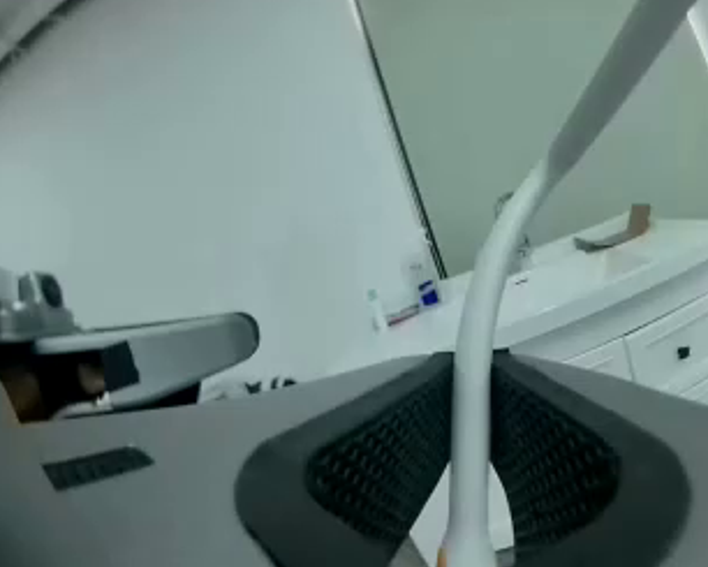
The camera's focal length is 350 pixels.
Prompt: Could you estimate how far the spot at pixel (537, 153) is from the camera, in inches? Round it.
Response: about 45 inches

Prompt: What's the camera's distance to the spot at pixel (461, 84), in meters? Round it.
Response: about 1.16 meters

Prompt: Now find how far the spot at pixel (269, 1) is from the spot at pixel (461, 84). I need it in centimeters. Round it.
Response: about 84 centimeters

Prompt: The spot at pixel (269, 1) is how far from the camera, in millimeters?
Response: about 1109 millimeters

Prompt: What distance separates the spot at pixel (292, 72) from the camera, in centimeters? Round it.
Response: about 114 centimeters

